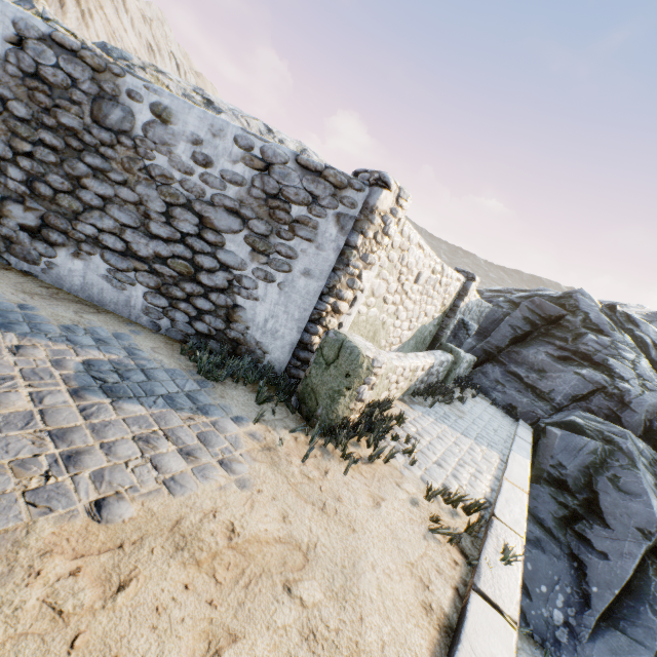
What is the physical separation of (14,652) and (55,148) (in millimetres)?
5055

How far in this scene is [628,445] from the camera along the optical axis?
771 cm

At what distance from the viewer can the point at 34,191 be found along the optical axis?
427 centimetres

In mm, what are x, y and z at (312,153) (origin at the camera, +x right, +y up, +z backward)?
(-703, 7730, -14508)

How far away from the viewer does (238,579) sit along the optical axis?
6.73 ft

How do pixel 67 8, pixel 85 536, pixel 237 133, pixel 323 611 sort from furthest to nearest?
pixel 67 8, pixel 237 133, pixel 323 611, pixel 85 536

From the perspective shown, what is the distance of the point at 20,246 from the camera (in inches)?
174

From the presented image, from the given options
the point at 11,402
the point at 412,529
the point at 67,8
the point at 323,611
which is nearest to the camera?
the point at 323,611

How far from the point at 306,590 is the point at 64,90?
5.88 metres

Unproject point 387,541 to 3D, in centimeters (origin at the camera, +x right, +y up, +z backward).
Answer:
(52, -189, -292)

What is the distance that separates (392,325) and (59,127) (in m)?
5.94

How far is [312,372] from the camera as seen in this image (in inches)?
169

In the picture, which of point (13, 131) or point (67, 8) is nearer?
point (13, 131)

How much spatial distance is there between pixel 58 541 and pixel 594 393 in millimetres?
11362

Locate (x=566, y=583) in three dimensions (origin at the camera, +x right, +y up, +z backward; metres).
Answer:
(5.18, -5.56, -7.16)

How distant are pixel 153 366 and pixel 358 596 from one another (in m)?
3.04

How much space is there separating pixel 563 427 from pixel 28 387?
35.0 feet

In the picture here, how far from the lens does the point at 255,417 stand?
3777 millimetres

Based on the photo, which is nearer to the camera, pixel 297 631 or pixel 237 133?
pixel 297 631

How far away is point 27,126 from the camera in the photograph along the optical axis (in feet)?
13.5

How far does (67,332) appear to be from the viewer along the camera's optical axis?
3.66m

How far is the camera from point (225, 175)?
419 centimetres

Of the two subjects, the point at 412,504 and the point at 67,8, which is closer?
the point at 412,504
